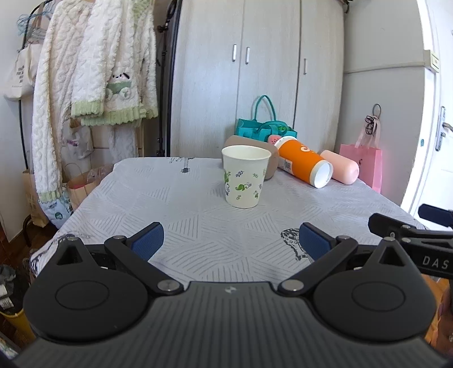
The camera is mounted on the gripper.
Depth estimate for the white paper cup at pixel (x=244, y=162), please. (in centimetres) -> Around 27.1 centimetres
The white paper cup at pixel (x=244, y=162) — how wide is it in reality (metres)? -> Around 0.056 metres
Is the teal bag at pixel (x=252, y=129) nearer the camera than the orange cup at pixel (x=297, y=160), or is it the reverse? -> The orange cup
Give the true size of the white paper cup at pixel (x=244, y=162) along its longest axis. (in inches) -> Around 3.7 inches
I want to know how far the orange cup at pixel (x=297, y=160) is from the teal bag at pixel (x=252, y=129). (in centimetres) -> Around 53.5 centimetres
